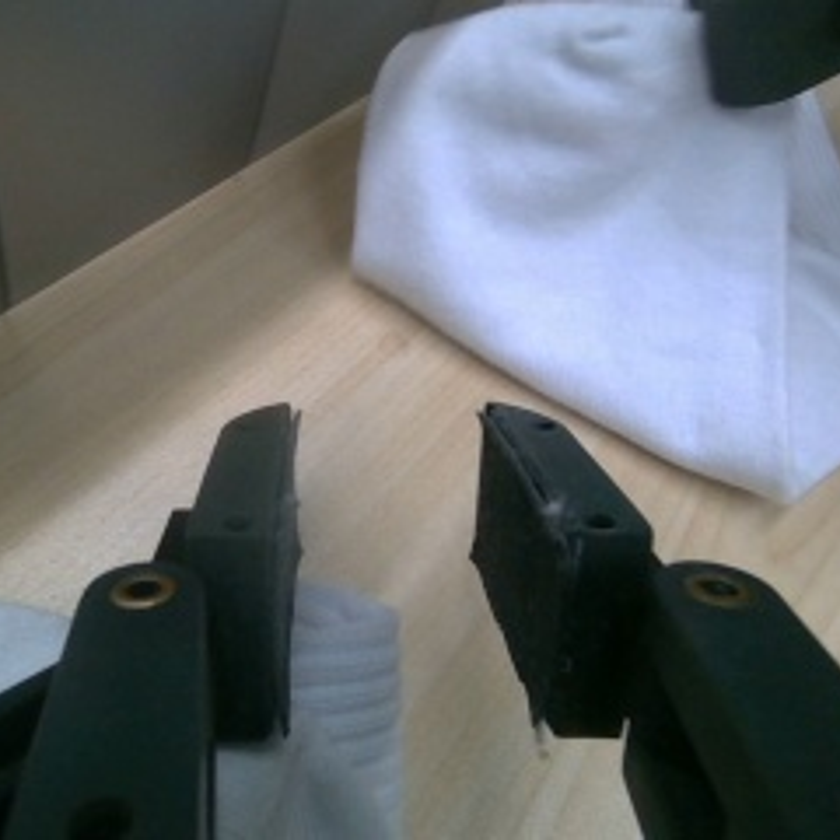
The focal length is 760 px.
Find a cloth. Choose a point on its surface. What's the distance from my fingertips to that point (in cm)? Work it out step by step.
Where the fingertips would meet: pixel (380, 470), depth ≈ 11.4 cm
Cloth: pixel (610, 225), depth ≈ 14.6 cm
Ahead = object depth - fingertip depth = 14.6 - 11.4 = 3.2 cm
Right of the fingertips ≈ 4.7 cm
Down from the fingertips ≈ -4.5 cm
Straight-line distance = √(ahead² + right² + down²) = √(3.2² + 4.7² + (-4.5)²) = 7.3 cm
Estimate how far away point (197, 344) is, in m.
0.138
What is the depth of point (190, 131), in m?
0.133
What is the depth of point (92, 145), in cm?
11.5
